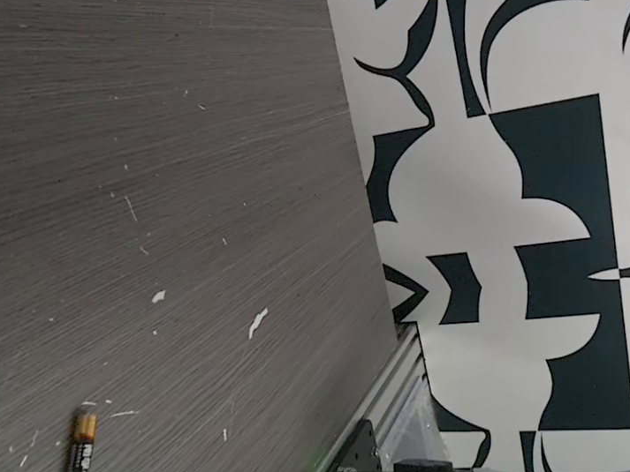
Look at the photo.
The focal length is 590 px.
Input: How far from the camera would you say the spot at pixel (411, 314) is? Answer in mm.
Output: 835
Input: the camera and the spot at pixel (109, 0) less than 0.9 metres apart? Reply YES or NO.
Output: YES
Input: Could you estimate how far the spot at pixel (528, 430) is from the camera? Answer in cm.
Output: 80
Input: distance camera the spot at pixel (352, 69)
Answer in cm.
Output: 78
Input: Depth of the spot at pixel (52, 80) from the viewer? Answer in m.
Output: 0.37
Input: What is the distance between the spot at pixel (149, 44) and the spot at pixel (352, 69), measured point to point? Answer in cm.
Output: 38
